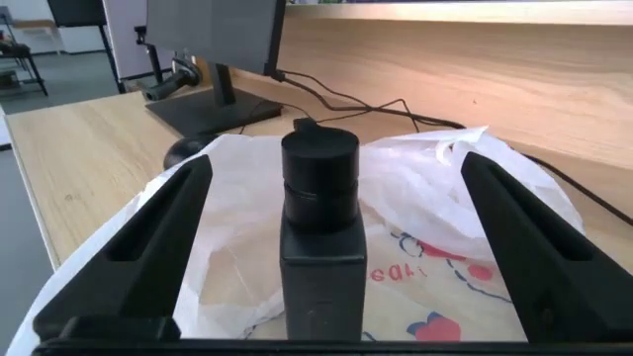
- point (69, 223) camera range: 37.0 cm
- distance from camera to point (461, 246): 28.2 cm
- distance to point (99, 158) minus distance to point (570, 258): 44.7 cm
- point (519, 283) z-depth: 8.8 cm
